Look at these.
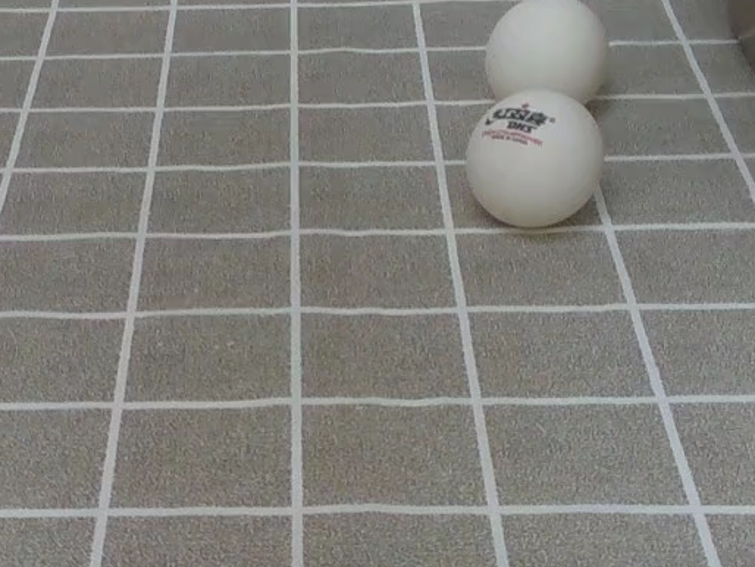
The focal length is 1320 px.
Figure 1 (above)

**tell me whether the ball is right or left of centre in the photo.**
Right.

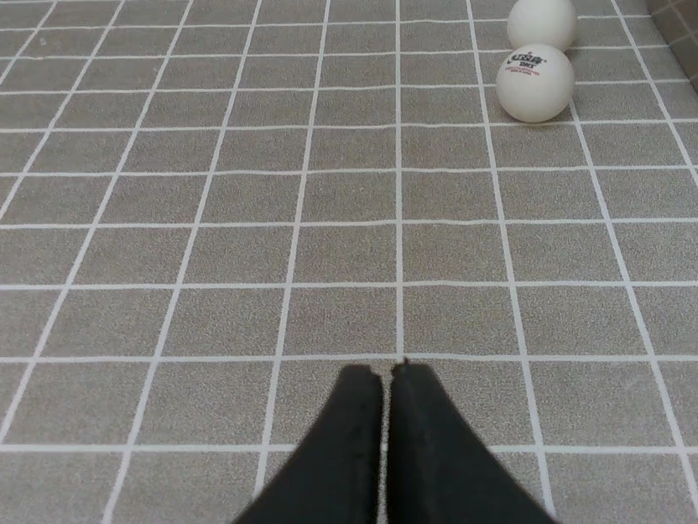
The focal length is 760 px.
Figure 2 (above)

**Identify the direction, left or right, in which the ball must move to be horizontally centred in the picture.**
Left.

